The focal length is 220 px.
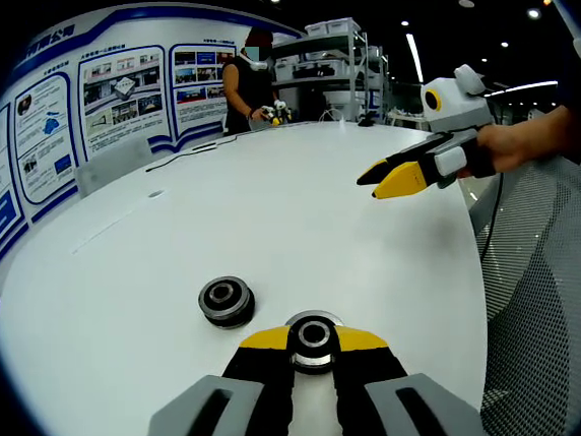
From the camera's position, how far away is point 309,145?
0.700 m

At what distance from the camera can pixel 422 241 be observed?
0.209 metres

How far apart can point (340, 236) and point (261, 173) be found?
0.921 ft

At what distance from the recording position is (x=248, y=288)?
0.537 feet

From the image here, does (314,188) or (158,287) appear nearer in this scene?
(158,287)

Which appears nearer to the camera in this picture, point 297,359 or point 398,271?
point 297,359

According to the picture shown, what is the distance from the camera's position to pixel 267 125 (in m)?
1.494

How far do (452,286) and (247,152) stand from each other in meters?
0.665

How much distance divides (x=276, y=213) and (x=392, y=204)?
16.7 centimetres

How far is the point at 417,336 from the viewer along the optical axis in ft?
0.381

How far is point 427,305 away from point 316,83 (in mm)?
2864

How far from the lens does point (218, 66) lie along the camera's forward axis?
205.5 centimetres

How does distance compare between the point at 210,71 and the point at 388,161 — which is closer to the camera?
the point at 388,161

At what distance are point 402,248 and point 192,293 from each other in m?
0.214

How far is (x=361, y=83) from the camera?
8.016 ft

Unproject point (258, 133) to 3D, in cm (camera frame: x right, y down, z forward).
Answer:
(-18.9, -48.2, 116.2)

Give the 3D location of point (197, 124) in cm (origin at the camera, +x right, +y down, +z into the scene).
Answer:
(-108.6, -107.5, 215.5)

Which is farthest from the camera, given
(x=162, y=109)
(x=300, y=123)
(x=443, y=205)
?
(x=162, y=109)

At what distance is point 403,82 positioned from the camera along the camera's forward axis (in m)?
4.910

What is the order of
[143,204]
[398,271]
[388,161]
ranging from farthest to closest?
[143,204] → [388,161] → [398,271]

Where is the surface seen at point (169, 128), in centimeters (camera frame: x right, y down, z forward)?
(-129.1, -94.0, 186.8)

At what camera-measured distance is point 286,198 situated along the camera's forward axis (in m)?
0.333

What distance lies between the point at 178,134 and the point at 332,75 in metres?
1.819
